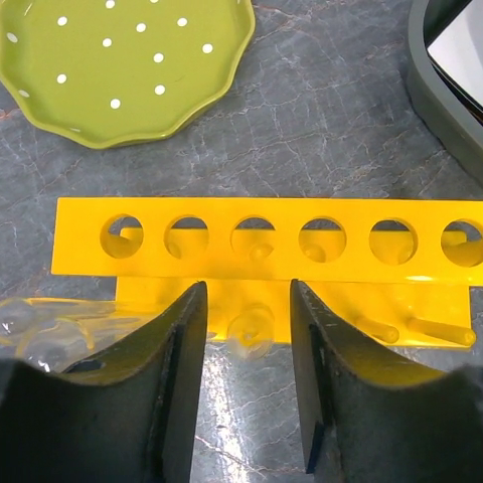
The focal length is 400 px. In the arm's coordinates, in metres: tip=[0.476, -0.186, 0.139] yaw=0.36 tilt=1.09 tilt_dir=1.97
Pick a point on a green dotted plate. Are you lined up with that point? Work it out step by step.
Green dotted plate: pixel (101, 72)
Going straight down, the gripper lands at: (265, 307)
Error right in the image ≈ -0.121 m
Error up in the image ≈ 0.175 m
Image right, in the arm's axes = (cos(yaw), sin(yaw)) = (cos(0.36), sin(0.36)) = (0.936, 0.352)
Image up, in the arm's axes = (-sin(yaw), cos(yaw)) = (-0.352, 0.936)
Move = error right × image right + error up × image up = -0.121 × (0.936, 0.352) + 0.175 × (-0.352, 0.936) = (-0.175, 0.121) m
New position = tip + move = (0.476, -0.186) + (-0.175, 0.121) = (0.301, -0.065) m
Length of the move = √((-0.175)² + 0.121²) = 0.213 m
Lined up (within 0.02 m)? 0.213 ≥ 0.02, so no
